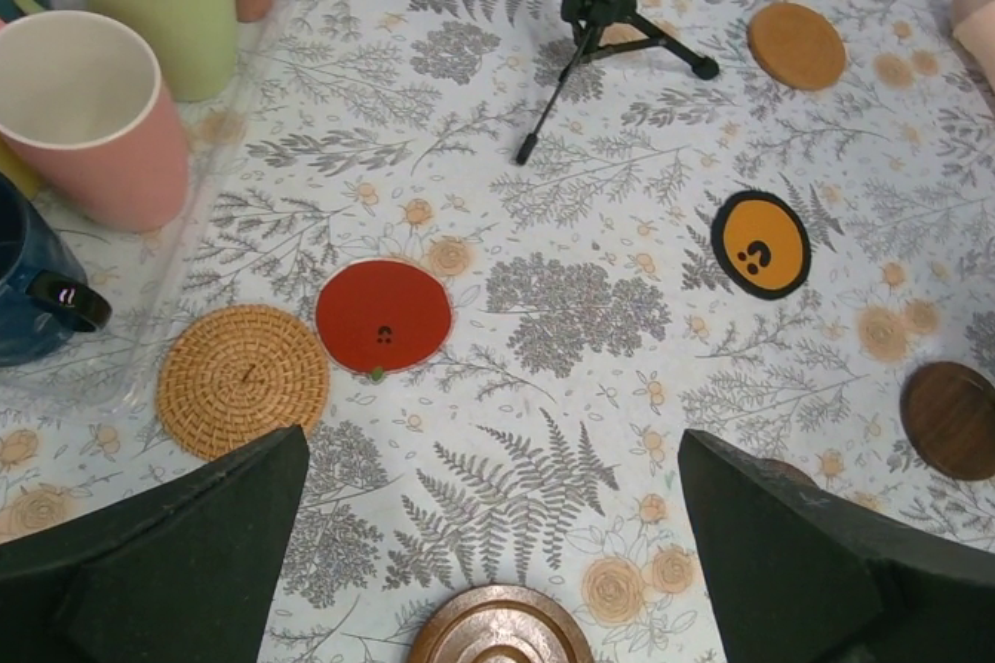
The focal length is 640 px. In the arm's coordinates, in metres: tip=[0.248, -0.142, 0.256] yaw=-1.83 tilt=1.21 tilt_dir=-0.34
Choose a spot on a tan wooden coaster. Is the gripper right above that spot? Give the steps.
Tan wooden coaster: at (498, 653)
Where the gripper would land: (415, 528)
Error right in the picture ≈ 0.049 m
Error up in the picture ≈ -0.069 m
Picture right, in the arm's axes = (cos(yaw), sin(yaw)) = (cos(-1.83), sin(-1.83)) = (-0.256, -0.967)
Picture up, in the arm's axes = (-sin(yaw), cos(yaw)) = (0.967, -0.256)
Move = error right × picture right + error up × picture up = 0.049 × (-0.256, -0.967) + (-0.069) × (0.967, -0.256) = (-0.079, -0.030) m
Target = tip + move = (0.248, -0.142) + (-0.079, -0.030) = (0.169, -0.172) m
Distance to move = √((-0.079)² + (-0.030)²) = 0.085 m
Lined up (within 0.02 m)? 0.085 ≥ 0.02, so no
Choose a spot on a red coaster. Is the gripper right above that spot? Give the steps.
Red coaster: at (384, 312)
Where the gripper would land: (415, 528)
Error right in the picture ≈ -0.025 m
Error up in the picture ≈ 0.135 m
Picture right, in the arm's axes = (cos(yaw), sin(yaw)) = (cos(-1.83), sin(-1.83)) = (-0.256, -0.967)
Picture up, in the arm's axes = (-sin(yaw), cos(yaw)) = (0.967, -0.256)
Move = error right × picture right + error up × picture up = -0.025 × (-0.256, -0.967) + 0.135 × (0.967, -0.256) = (0.137, -0.010) m
Target = tip + move = (0.248, -0.142) + (0.137, -0.010) = (0.385, -0.152) m
Distance to move = √(0.137² + (-0.010)²) = 0.137 m
Lined up (within 0.02 m)? 0.137 ≥ 0.02, so no
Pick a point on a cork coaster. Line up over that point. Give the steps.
Cork coaster: at (245, 374)
Where the gripper would land: (415, 528)
Error right in the picture ≈ -0.106 m
Error up in the picture ≈ 0.088 m
Picture right, in the arm's axes = (cos(yaw), sin(yaw)) = (cos(-1.83), sin(-1.83)) = (-0.256, -0.967)
Picture up, in the arm's axes = (-sin(yaw), cos(yaw)) = (0.967, -0.256)
Move = error right × picture right + error up × picture up = -0.106 × (-0.256, -0.967) + 0.088 × (0.967, -0.256) = (0.112, 0.080) m
Target = tip + move = (0.248, -0.142) + (0.112, 0.080) = (0.360, -0.062) m
Distance to move = √(0.112² + 0.080²) = 0.138 m
Lined up to begin with (within 0.02 m)? 0.138 ≥ 0.02, so no
